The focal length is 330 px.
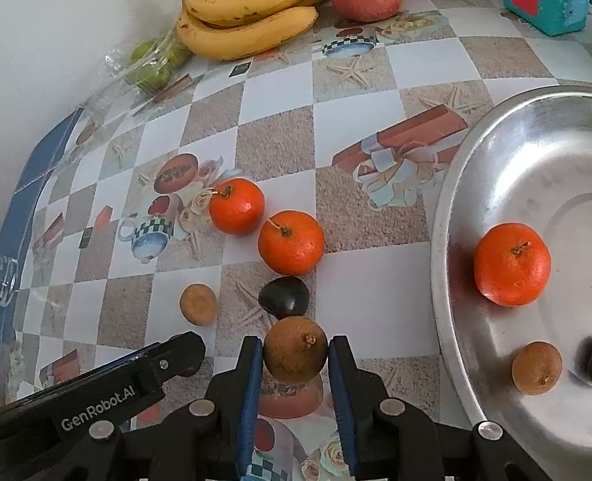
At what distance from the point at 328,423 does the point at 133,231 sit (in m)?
0.228

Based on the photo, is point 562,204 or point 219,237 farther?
point 219,237

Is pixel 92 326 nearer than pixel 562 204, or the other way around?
pixel 562 204

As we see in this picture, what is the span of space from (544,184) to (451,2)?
23.4cm

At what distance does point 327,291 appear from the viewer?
0.181 m

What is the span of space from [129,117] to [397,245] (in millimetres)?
373

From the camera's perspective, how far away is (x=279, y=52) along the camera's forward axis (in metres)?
0.295

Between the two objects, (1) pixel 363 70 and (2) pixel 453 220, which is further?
(1) pixel 363 70

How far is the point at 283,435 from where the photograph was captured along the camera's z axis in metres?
0.155

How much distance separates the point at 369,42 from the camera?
251mm

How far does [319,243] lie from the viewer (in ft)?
0.574

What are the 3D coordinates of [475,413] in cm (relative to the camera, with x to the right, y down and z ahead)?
(7.1, 6.6, 10.1)

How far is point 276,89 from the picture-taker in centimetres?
26.4

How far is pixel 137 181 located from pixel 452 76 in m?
0.298

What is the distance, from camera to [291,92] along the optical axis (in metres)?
0.256

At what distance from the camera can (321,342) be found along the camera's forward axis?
11.5cm

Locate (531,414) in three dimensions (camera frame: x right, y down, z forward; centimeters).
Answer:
(11.5, 8.1, 11.1)

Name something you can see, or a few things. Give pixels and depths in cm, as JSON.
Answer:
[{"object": "small brown fruit", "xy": [536, 367], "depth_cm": 10.7}, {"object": "round brown fruit", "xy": [296, 355], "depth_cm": 11.1}]
